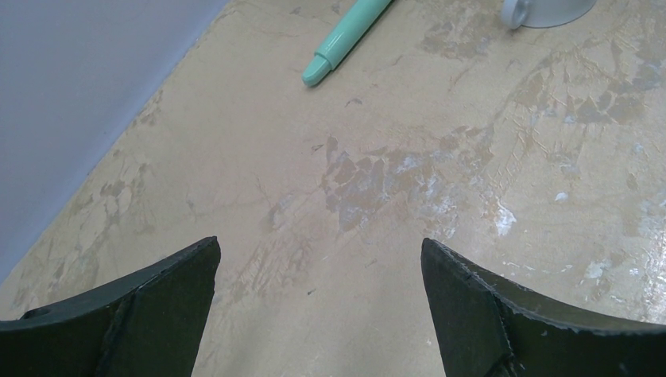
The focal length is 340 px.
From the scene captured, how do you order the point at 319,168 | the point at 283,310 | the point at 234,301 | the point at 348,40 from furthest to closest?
the point at 348,40
the point at 319,168
the point at 234,301
the point at 283,310

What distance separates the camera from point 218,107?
488 millimetres

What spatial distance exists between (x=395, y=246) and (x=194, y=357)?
0.684 ft

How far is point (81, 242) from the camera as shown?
1.517ft

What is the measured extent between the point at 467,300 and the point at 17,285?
0.609 meters

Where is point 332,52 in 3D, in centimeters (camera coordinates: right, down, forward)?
(0.0, -16.5, 41.5)

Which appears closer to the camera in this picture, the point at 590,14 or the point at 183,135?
the point at 590,14

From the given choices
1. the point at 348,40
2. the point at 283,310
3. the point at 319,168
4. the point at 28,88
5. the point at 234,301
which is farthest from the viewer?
the point at 28,88

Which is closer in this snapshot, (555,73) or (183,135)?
(555,73)

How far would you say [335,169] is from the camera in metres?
0.364

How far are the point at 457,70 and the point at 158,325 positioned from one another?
0.364 m

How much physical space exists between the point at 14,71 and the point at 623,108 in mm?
694

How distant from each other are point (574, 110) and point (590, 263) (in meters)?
0.138

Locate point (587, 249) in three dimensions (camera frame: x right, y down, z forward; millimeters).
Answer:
(188, 45, 246)

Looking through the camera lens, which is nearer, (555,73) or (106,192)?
(555,73)

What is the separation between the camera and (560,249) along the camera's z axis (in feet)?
0.831

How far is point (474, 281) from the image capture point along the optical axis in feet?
0.308

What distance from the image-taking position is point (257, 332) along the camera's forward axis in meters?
0.312

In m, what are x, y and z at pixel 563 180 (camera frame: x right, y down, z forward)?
(0.189, -0.006, 0.274)

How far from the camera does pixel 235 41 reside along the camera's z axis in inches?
21.74

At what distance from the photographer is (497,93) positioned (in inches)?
13.15

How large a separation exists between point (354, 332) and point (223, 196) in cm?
22.0

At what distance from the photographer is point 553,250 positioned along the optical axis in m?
0.255
